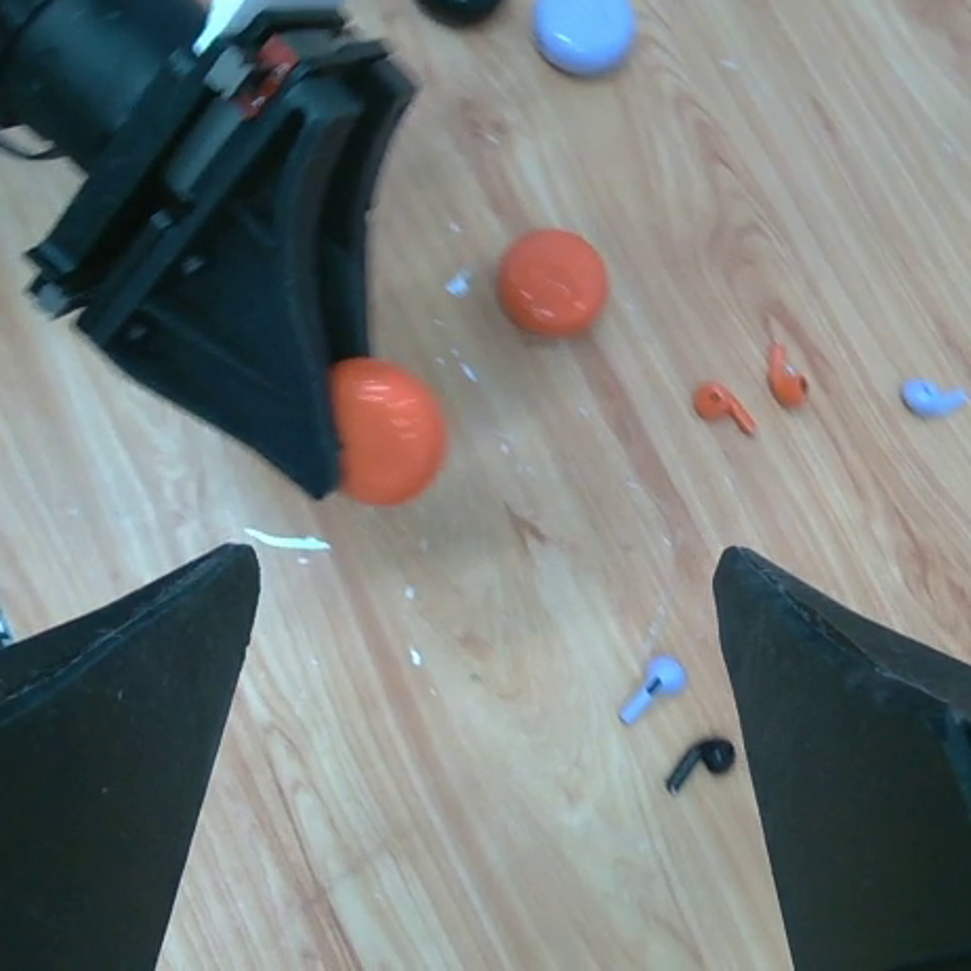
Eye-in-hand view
State whether the black earbud near (719, 755) appears to the right or left of the fingertips in the image. right
Are the gripper's fingertips right or left of the lilac earbud near (652, 688) from this viewpoint? left
